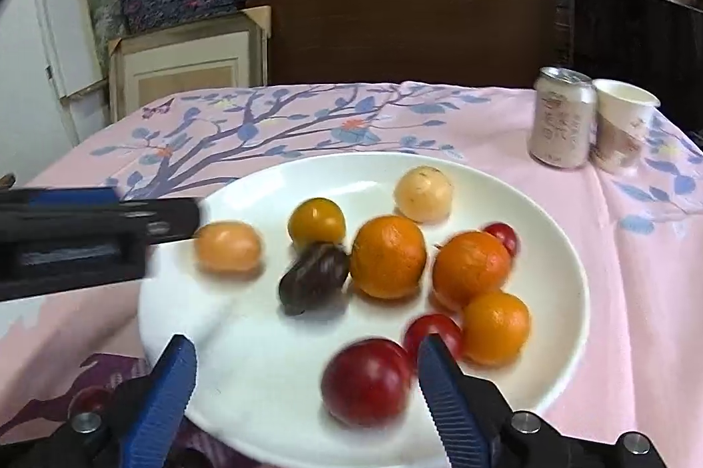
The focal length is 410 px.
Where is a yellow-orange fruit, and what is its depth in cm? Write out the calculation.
Pixel: (228, 247)
Endpoints: (194, 247), (262, 247)
Size in pixels = 262 − 194 = 68 px
True size ≈ 4.2 cm
Distance from the camera = focal length × true size / size in pixels = 410 × 4.2 / 68 = 25.3 cm
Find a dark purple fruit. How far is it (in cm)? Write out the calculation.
Pixel: (311, 274)
Endpoints: (307, 313), (320, 241)
Size in pixels = √((320 − 307)² + (313 − 241)²) = 73 px
True size ≈ 4.0 cm
Distance from the camera = focal length × true size / size in pixels = 410 × 4.0 / 73 = 22.5 cm
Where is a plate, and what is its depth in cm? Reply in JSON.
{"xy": [252, 382], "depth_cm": 19.9}
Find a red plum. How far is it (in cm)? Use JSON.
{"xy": [367, 382], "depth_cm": 15.4}
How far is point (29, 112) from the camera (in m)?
1.108
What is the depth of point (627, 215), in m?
0.271
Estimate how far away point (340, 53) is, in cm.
108.6
